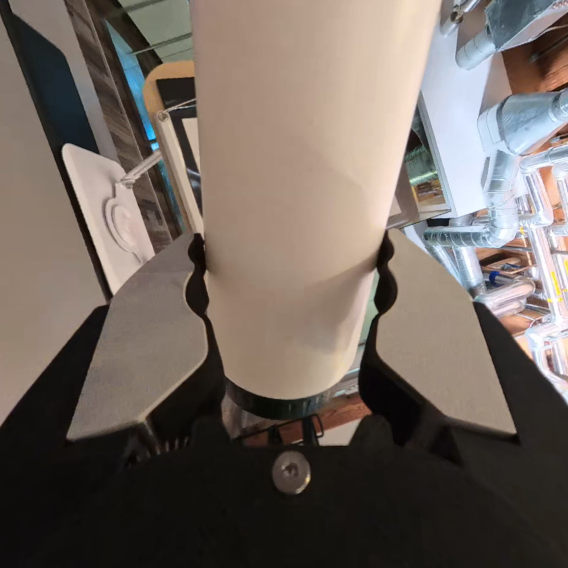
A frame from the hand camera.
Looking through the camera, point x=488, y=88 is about 98 in away.
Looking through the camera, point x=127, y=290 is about 4 in away.
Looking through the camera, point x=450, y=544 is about 2 in away.
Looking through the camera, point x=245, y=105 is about 3 in away.
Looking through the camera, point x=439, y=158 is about 102 in away.
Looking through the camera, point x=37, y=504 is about 2 in away.
